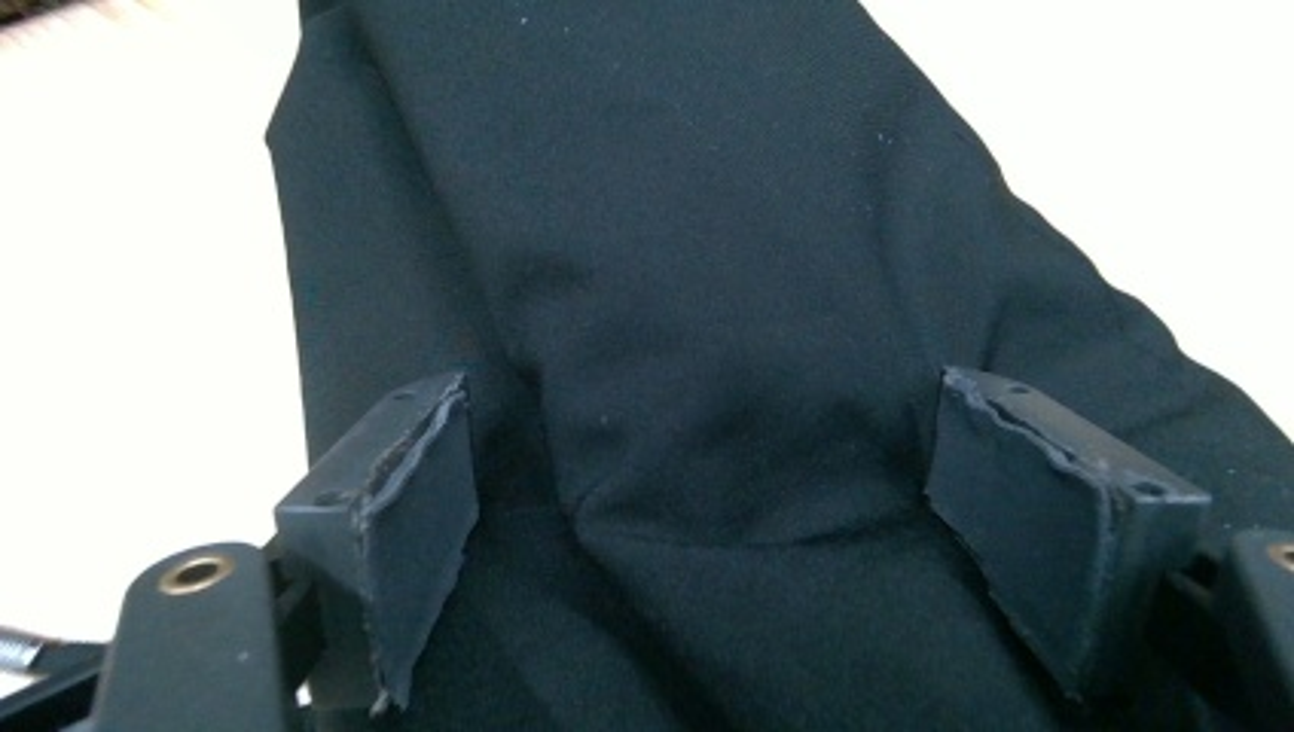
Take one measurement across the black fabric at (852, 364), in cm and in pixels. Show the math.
Real span ≈ 17.3 cm
Endpoints: (303, 364), (1194, 364)
Span in the image = 1194 − 303 = 891 px
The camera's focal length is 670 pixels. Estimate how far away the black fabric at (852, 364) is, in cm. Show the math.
Depth = focal length × real span / span in the image = 670 × 17.3 / 891 = 13.0 cm
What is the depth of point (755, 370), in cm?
11.0
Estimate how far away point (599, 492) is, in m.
0.102
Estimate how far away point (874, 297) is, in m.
0.124
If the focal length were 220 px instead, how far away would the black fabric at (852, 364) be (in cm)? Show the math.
Depth = focal length × real span / span in the image = 220 × 17.3 / 891 = 4.3 cm
